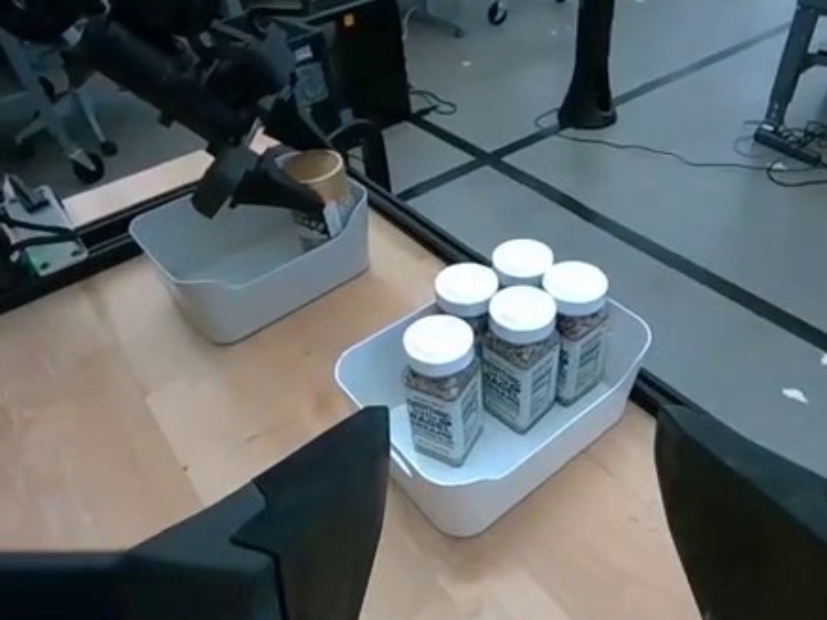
**Question:** sideways + vertical offset from gripper axis to the white tray located at 464,496
I need it in centimeters. Reply in plain English.
**Answer:** The planar move that aligns the end effector with the white tray located at 464,496 is 1.1 centimeters to the left and 16.7 centimeters down.

**Question:** Is the white-capped jar located at 443,385 sitting left or right of the fingertips? Reply in plain English.
**Answer:** To bring the tool in line with the white-capped jar located at 443,385, nudge it left.

**Question:** Tell me the along-axis distance from the gripper's tips to the white-capped jar located at 443,385. I need it in centimeters. Reply in plain English.
**Answer:** Depth-wise, along the approach, the white-capped jar located at 443,385 lies in front of the fingers by 25.4 centimeters.

**Question:** how far do the fingers have to go forward to get to the white tray located at 464,496
I need it in centimeters. Reply in plain English.
**Answer:** Ignoring sideways offset, the white tray located at 464,496 is ahead of the fingertips along the gripper's axis by 20.7 centimeters.

